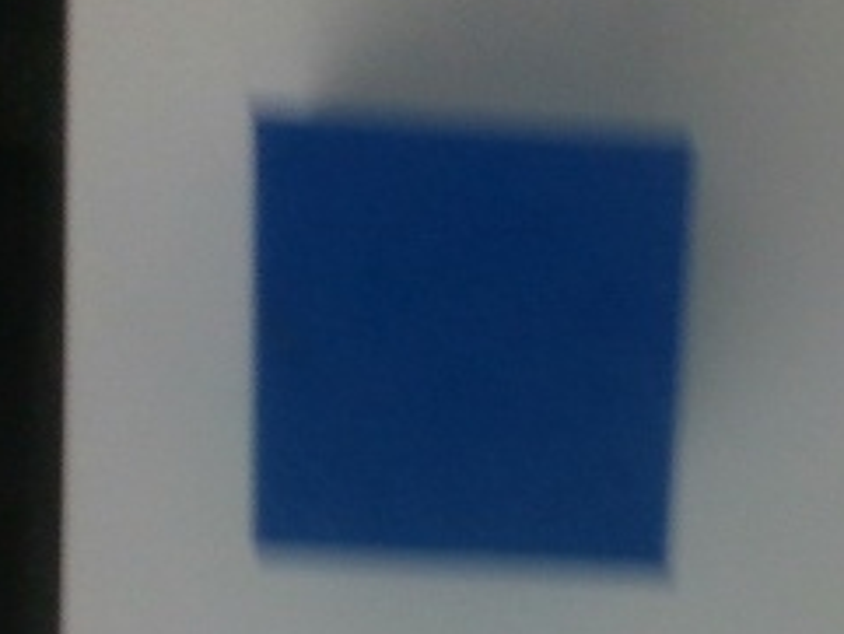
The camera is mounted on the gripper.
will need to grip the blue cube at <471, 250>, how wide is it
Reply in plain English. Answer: To fit around the blue cube at <471, 250>, the fingers should spread 2 in.
